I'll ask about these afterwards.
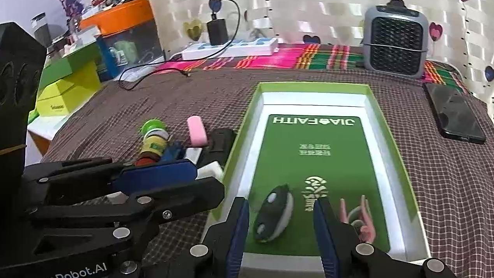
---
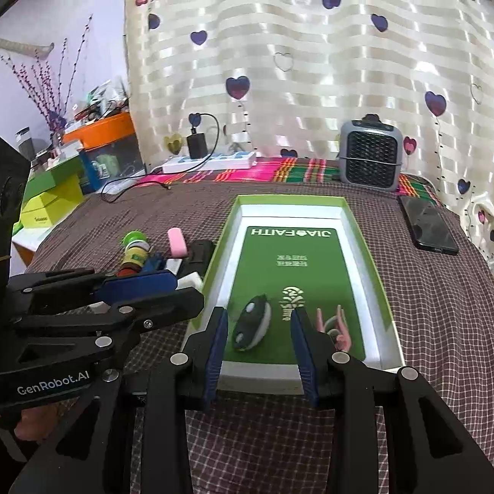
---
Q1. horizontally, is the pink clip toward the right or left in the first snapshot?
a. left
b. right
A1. b.

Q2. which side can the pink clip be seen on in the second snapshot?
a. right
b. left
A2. a.

